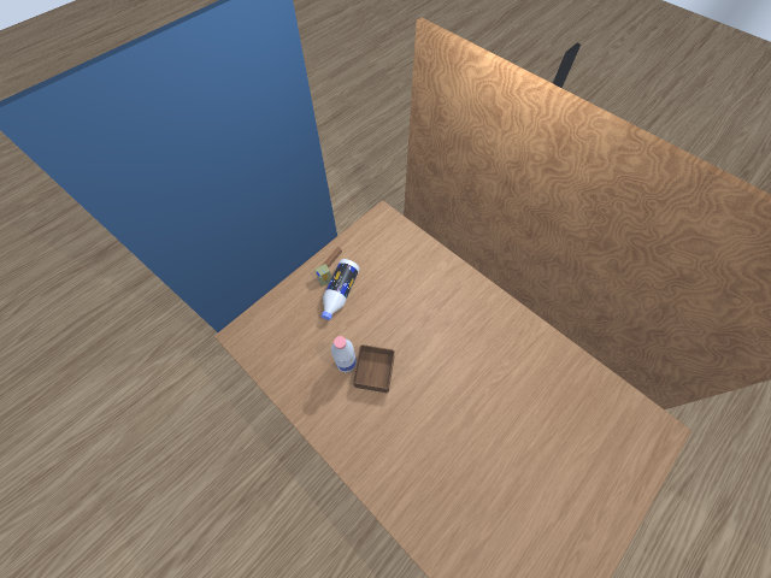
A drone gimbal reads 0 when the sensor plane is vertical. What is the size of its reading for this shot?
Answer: About 62°.
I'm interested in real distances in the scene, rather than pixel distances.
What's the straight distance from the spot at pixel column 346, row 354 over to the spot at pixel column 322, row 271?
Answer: About 303mm.
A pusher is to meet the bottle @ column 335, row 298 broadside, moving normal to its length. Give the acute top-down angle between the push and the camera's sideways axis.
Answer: About 19°.
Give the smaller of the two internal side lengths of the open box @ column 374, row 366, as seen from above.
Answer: About 93mm.
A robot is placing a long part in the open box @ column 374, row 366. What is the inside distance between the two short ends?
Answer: About 104mm.
